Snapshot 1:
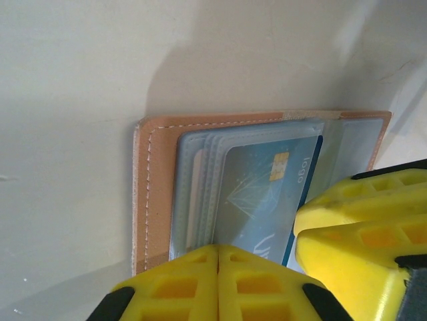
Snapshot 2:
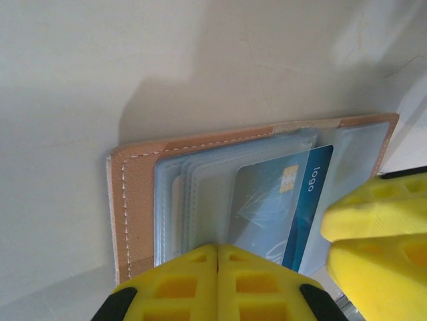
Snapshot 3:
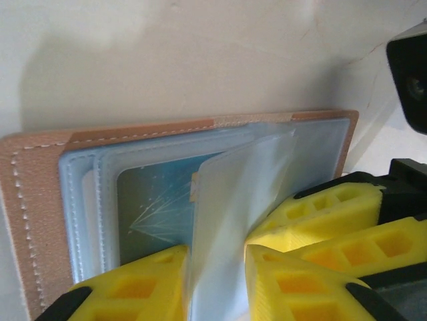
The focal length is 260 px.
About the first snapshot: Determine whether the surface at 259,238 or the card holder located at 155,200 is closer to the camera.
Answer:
The card holder located at 155,200
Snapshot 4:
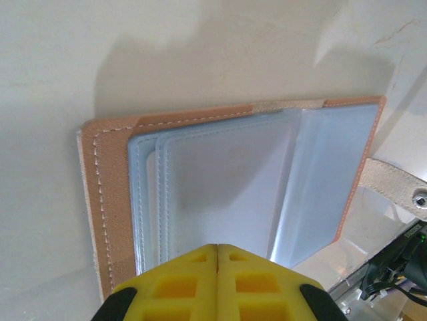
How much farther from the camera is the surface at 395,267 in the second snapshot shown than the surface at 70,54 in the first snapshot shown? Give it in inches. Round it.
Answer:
1 inch
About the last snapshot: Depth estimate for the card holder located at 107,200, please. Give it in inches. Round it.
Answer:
About 3 inches
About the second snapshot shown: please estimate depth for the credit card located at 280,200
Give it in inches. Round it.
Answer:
About 4 inches
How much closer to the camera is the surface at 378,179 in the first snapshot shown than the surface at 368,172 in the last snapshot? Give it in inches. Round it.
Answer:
2 inches
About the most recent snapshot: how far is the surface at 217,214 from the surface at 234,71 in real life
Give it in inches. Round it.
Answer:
About 2 inches
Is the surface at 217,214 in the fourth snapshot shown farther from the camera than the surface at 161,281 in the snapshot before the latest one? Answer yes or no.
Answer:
Yes
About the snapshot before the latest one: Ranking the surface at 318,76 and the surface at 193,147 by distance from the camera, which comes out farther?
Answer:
The surface at 318,76
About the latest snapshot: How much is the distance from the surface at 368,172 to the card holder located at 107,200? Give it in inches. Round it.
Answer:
About 6 inches
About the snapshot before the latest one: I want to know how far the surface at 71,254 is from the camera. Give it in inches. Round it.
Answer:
About 3 inches
